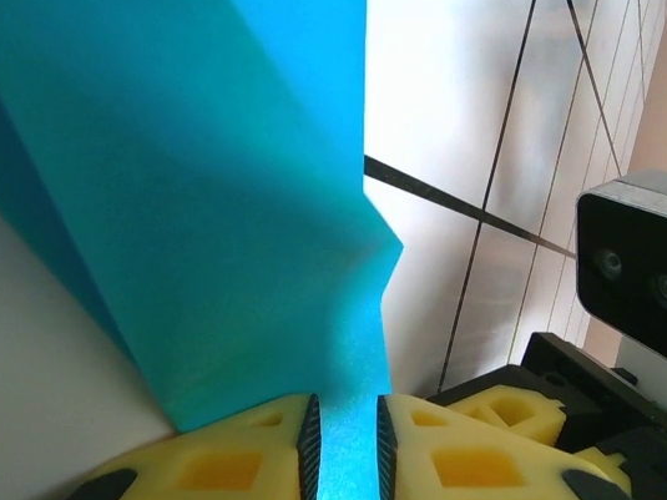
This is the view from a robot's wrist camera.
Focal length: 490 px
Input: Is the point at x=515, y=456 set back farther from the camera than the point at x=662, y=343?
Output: no
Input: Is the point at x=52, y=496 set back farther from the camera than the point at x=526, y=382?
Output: no
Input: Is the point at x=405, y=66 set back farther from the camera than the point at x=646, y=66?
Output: no
